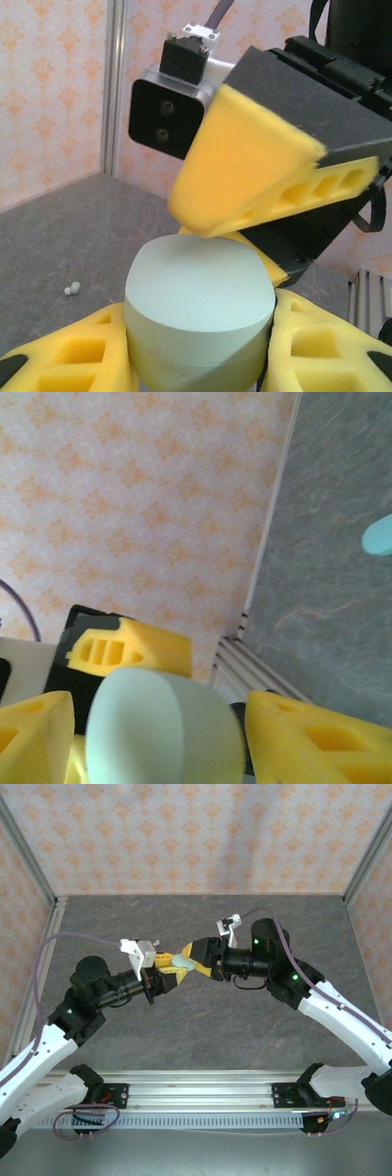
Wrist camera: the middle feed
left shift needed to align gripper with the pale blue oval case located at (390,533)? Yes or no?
No

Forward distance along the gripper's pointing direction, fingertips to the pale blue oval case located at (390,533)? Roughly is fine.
29 centimetres.

